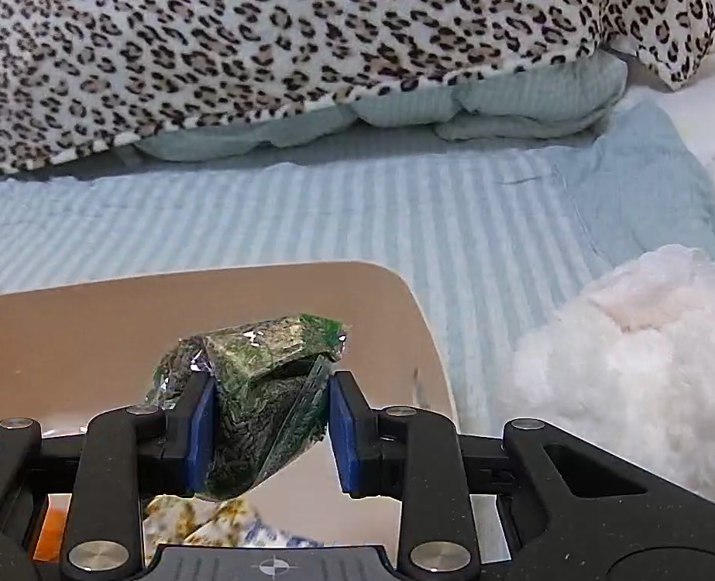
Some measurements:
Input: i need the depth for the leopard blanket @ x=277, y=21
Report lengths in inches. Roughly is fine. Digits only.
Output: 24
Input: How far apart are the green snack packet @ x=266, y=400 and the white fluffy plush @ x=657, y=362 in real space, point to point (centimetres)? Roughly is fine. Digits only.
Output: 22
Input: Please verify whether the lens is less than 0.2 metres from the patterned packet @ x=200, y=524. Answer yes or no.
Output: No
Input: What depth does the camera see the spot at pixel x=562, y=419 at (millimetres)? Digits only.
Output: 254
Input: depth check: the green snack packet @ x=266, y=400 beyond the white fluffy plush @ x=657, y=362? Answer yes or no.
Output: No
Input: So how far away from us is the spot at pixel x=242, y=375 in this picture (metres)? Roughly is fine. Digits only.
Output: 0.13
